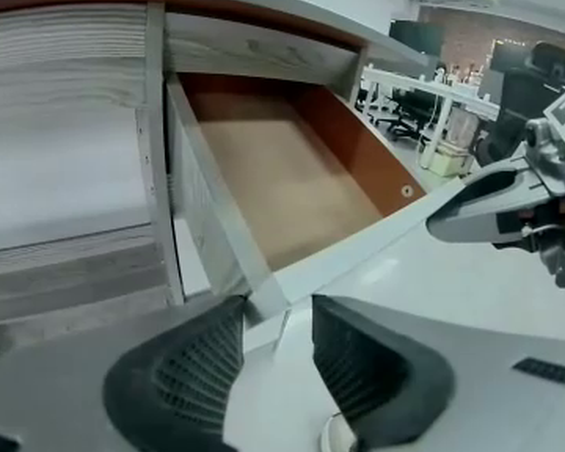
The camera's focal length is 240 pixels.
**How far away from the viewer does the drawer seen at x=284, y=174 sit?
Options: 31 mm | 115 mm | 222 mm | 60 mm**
222 mm

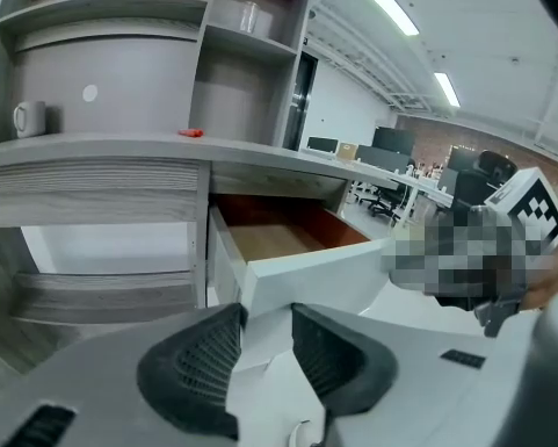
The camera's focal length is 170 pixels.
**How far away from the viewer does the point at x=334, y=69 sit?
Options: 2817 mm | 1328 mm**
2817 mm

